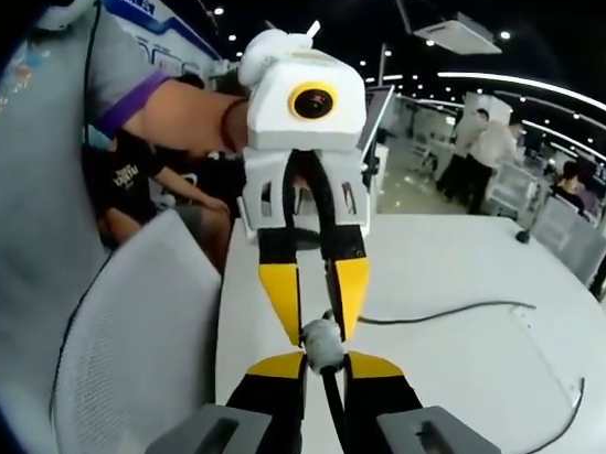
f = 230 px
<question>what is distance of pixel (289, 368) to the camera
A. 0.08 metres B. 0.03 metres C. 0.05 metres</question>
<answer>A.</answer>
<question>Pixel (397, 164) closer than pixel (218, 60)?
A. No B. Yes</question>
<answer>A.</answer>
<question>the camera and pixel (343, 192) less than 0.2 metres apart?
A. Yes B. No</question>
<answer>A.</answer>
